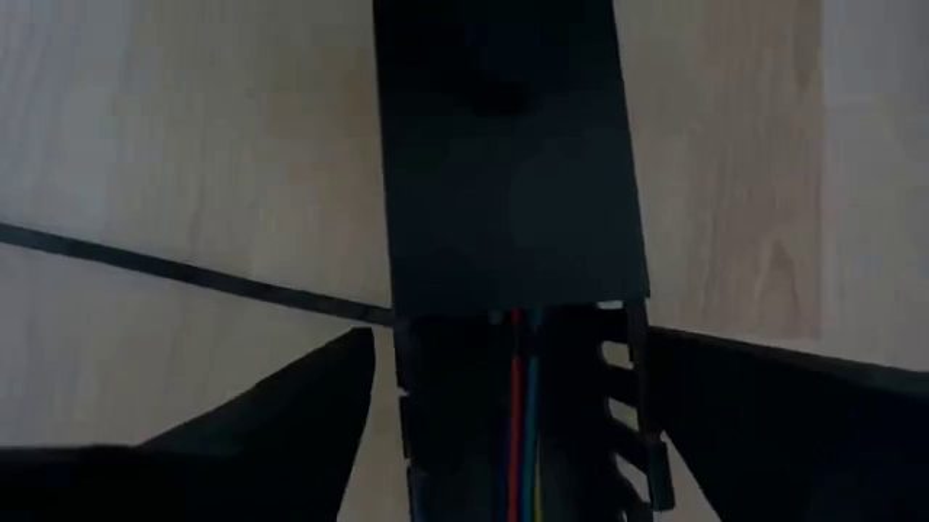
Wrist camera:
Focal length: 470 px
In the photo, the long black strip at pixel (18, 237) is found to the left of the gripper.
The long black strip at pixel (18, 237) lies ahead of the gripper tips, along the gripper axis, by 3.3 centimeters.
